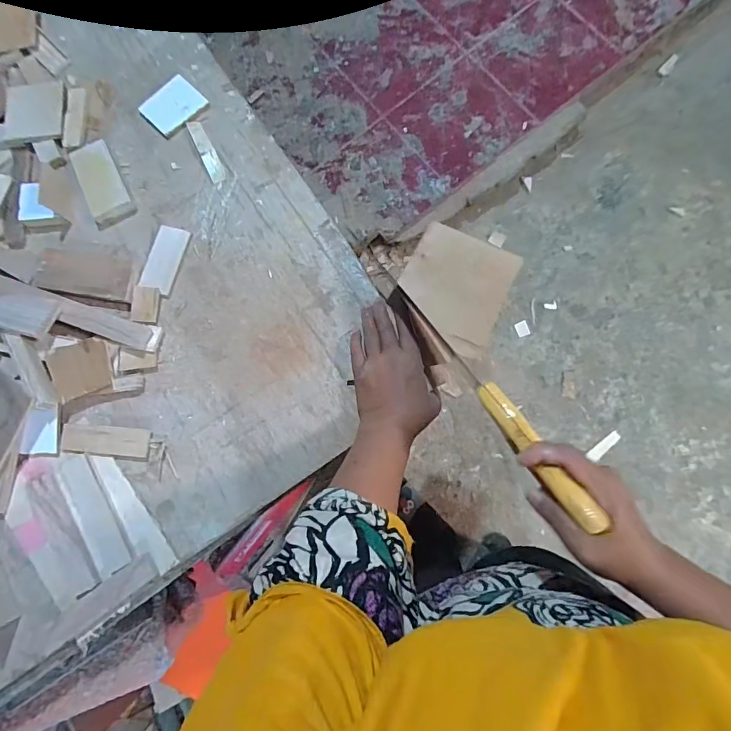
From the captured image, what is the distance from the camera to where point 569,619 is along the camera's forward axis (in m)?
0.320

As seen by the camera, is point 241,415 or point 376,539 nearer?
point 376,539

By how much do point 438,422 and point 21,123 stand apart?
1005 mm

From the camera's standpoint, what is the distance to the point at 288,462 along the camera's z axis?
1.669 ft

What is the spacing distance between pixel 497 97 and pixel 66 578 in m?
1.361

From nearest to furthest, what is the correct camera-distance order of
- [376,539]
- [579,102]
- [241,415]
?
[376,539] → [241,415] → [579,102]

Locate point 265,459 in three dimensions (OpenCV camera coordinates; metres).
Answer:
(-0.116, 0.108, 0.510)

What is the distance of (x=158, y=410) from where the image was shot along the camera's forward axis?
1.715 feet

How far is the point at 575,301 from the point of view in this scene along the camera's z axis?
1212 mm

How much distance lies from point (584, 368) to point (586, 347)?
0.193 feet

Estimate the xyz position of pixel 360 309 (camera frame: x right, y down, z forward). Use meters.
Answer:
(-0.006, -0.068, 0.534)

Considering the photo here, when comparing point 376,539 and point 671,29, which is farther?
point 671,29

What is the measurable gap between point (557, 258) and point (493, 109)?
1.421ft

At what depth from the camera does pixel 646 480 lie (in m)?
1.121

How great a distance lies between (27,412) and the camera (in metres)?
0.488

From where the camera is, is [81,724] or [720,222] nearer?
[81,724]

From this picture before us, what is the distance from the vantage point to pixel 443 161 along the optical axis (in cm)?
116.8

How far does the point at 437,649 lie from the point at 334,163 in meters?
1.186

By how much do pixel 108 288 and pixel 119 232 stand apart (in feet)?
0.271

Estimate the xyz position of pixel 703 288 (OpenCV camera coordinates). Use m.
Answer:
(0.891, -0.202, 1.165)

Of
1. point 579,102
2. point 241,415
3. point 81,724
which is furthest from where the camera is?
point 579,102

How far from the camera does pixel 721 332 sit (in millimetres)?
1146

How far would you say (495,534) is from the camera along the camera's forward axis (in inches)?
44.70
